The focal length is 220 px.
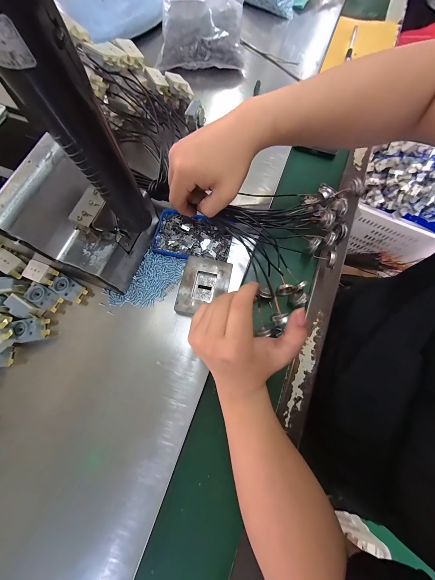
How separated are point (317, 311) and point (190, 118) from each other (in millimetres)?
386

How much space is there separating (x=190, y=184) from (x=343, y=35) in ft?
1.931

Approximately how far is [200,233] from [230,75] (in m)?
0.369

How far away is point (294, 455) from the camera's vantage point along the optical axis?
247 millimetres

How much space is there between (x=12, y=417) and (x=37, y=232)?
11.17 inches

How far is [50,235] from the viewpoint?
9.22 inches

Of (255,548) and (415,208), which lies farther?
(415,208)

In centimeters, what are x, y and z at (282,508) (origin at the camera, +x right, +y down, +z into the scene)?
(6.6, 22.3, 22.5)

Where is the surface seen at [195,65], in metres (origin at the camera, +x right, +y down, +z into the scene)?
(-0.044, -0.439, 0.432)

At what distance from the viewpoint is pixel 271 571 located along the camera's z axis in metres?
0.216

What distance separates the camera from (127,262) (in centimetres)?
28.6

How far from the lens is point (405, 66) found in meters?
0.229

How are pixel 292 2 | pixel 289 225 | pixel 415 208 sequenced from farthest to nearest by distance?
pixel 415 208, pixel 292 2, pixel 289 225

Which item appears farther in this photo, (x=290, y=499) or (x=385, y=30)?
(x=385, y=30)

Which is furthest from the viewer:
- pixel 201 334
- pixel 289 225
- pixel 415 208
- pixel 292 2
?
pixel 415 208

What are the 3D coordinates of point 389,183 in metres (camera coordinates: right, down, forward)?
(0.666, -0.411, 0.854)

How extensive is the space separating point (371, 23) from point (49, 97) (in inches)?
30.18

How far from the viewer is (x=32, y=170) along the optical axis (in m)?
0.203

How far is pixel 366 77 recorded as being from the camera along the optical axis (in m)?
0.237

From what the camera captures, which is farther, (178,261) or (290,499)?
(178,261)

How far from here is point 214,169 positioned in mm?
238

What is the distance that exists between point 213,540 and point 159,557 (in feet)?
0.719

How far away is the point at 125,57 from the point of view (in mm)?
330
